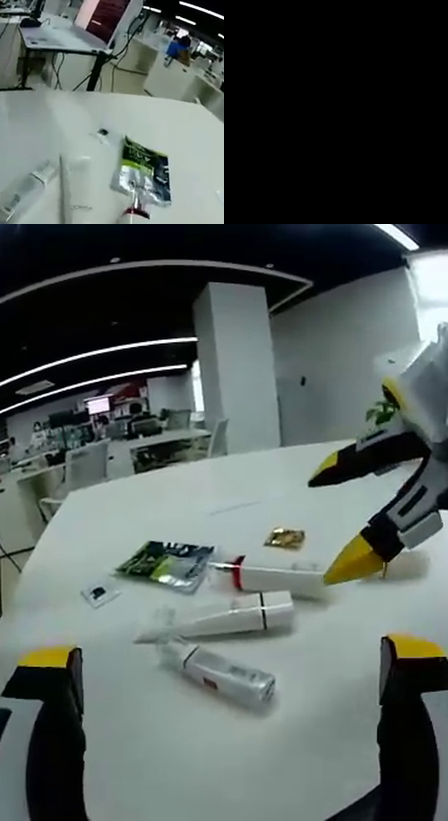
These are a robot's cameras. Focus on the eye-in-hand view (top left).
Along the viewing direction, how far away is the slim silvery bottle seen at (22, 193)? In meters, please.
0.203 m

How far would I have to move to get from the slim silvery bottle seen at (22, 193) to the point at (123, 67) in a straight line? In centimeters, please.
381.6 cm

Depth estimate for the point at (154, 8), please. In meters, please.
5.094 m

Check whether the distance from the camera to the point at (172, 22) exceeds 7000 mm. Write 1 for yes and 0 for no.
0

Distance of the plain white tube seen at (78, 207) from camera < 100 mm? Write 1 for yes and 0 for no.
0

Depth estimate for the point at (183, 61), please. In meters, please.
2.761 m

